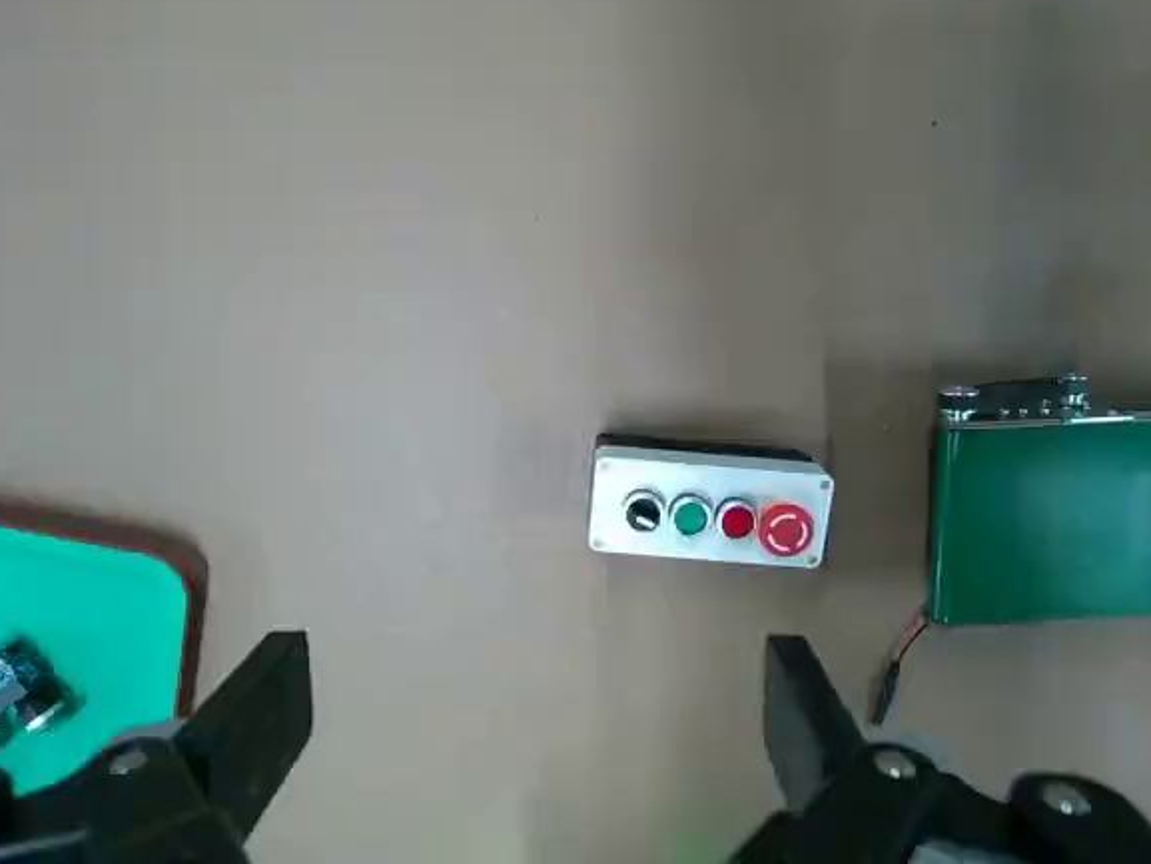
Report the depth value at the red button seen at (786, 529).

536 mm

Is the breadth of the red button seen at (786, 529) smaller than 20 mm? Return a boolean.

False

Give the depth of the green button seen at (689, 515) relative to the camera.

543 mm

